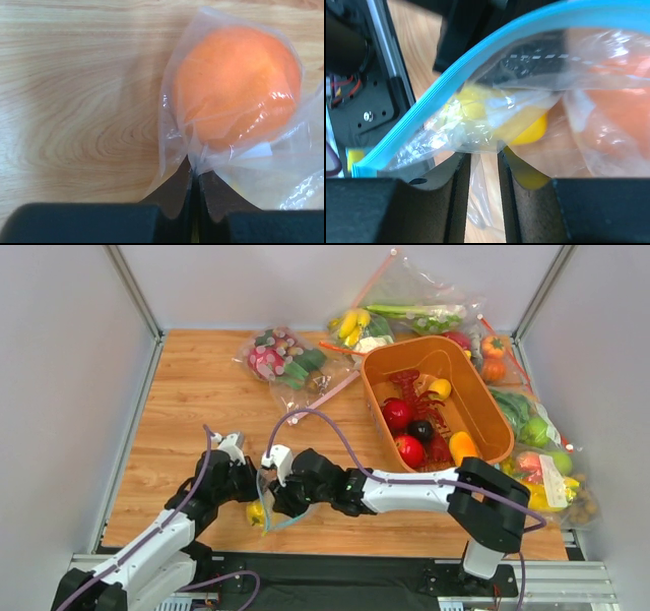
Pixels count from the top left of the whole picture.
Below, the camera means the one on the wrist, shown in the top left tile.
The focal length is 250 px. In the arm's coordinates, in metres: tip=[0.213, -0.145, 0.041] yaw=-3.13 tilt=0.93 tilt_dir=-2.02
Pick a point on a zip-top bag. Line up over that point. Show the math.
Zip-top bag: at (303, 159)
Where the gripper would land: (175, 153)
Error right in the picture ~ 0.166 m
Error up in the picture ~ -0.023 m
Picture right, in the arm's axes = (cos(yaw), sin(yaw)) = (cos(-3.13), sin(-3.13)) = (-1.000, -0.012)
Picture up, in the arm's axes = (-sin(yaw), cos(yaw)) = (0.012, -1.000)
Move = error right * picture right + error up * picture up = 0.166 * (-1.000, -0.012) + (-0.023) * (0.012, -1.000) = (-0.166, 0.021) m
Goal = tip + move = (0.213, -0.145) + (-0.166, 0.021) = (0.047, -0.124) m
Distance to move = sqrt((-0.166)**2 + 0.021**2) = 0.167 m
Lined up to begin with (within 0.02 m)? 0.167 >= 0.02, so no
